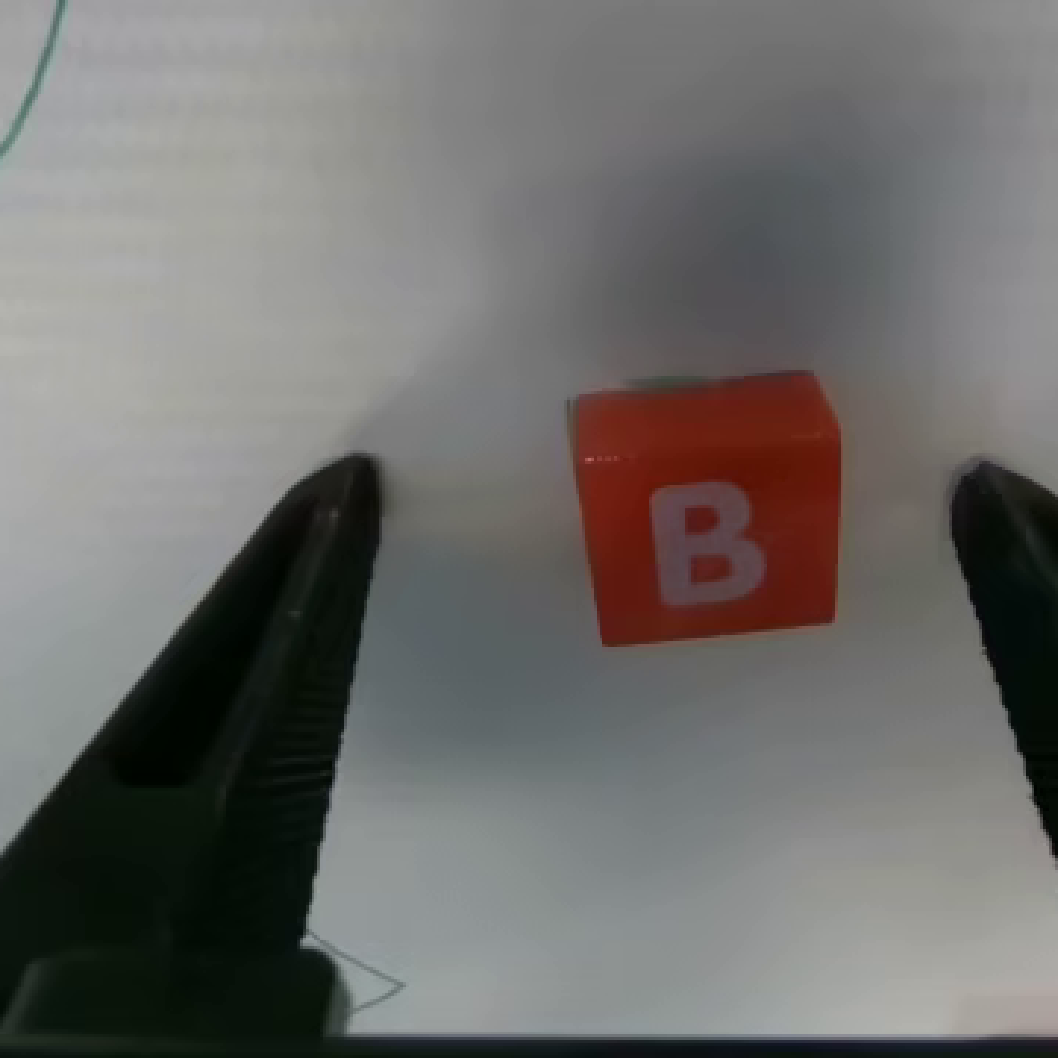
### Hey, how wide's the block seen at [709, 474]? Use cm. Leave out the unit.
2.9

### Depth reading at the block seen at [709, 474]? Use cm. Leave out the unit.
10.5

